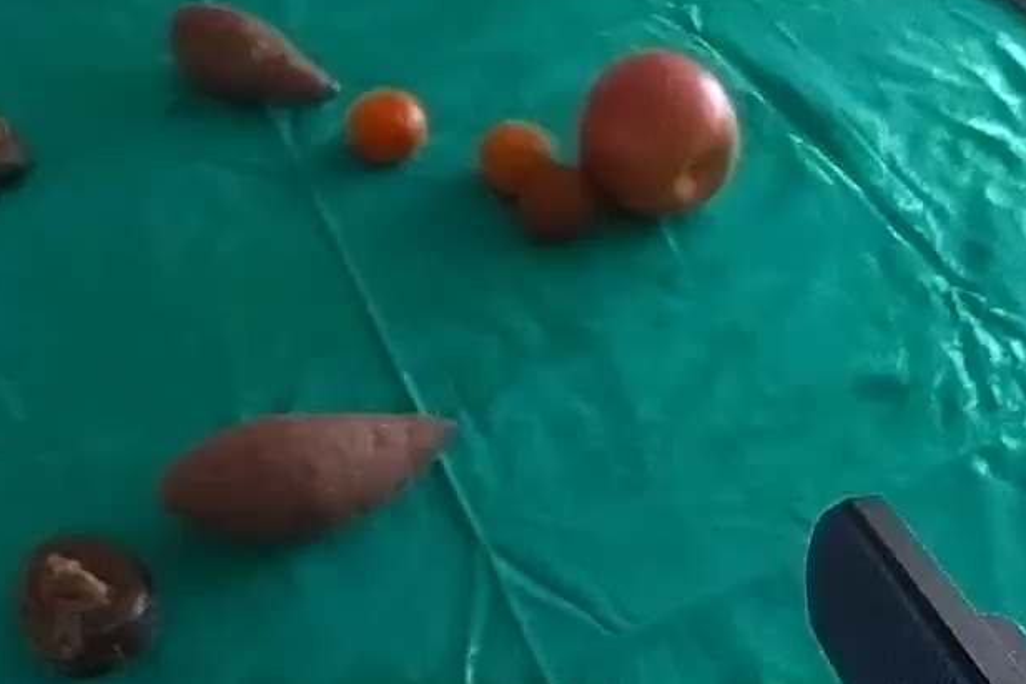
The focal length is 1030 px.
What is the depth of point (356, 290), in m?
0.388
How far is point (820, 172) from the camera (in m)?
0.442
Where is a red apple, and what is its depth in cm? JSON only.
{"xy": [662, 138], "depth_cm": 38.1}
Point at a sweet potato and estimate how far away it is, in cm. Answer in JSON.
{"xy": [285, 476], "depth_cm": 28.4}
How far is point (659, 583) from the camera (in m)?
0.289
